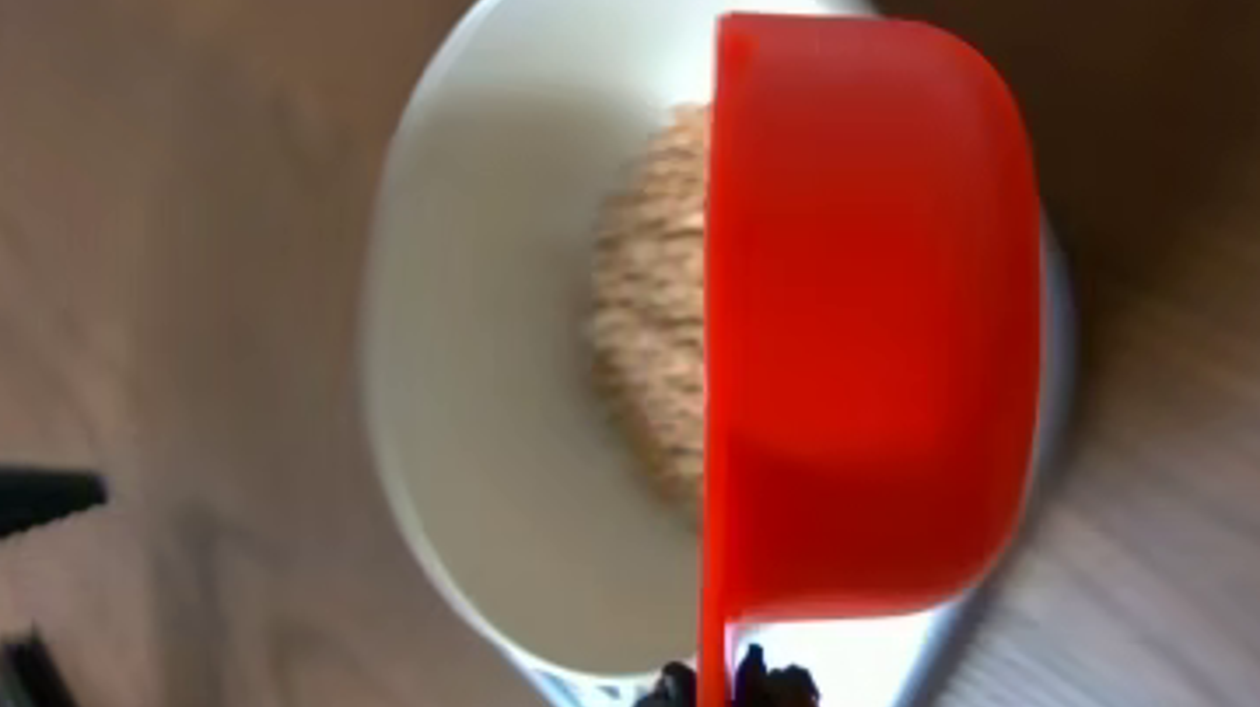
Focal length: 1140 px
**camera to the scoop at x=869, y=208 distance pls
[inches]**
The camera is 3.7 inches from the scoop at x=869, y=208.

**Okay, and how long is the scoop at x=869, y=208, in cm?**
around 5.4 centimeters

